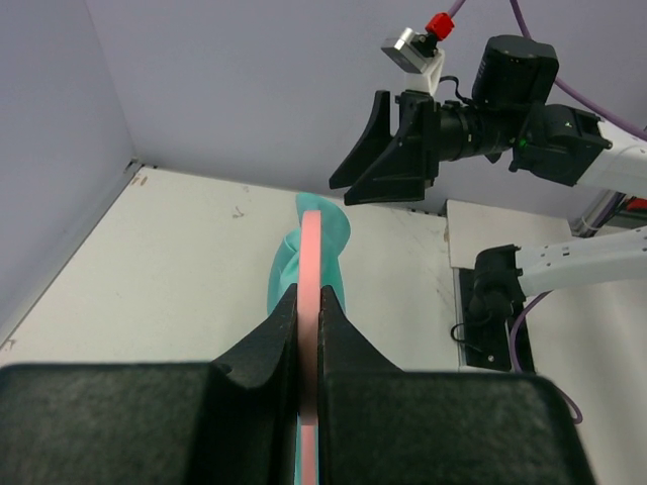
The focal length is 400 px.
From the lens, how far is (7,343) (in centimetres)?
60.2

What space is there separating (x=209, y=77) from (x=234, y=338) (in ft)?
1.668

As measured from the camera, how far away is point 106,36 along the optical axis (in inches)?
29.27

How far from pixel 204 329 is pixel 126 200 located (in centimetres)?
37.1

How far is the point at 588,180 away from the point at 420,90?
0.695 feet

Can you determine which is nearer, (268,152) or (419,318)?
(419,318)

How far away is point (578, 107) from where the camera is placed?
673mm

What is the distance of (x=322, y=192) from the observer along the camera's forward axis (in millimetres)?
942

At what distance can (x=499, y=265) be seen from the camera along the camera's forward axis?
1.933ft

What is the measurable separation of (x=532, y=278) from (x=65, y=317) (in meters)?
0.728

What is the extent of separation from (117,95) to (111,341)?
20.81 inches

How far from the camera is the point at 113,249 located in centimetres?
73.9

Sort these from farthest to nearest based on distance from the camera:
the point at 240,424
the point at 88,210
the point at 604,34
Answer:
the point at 88,210
the point at 604,34
the point at 240,424

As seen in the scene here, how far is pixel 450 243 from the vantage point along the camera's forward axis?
811 millimetres

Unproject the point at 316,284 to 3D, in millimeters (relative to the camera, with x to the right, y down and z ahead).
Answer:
(-4, 11, 114)

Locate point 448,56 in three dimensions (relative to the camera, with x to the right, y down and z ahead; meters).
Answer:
(0.200, -0.321, 0.662)

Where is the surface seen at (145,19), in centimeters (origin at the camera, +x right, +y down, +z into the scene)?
(-33.7, -41.2, 71.1)

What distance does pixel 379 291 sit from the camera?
2.376 ft

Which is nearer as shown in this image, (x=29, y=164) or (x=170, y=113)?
(x=29, y=164)

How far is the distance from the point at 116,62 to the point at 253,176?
1.159ft

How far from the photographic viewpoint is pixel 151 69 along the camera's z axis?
2.555ft

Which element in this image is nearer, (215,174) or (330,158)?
(330,158)

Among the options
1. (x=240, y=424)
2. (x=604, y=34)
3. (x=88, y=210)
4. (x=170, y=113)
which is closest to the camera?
(x=240, y=424)
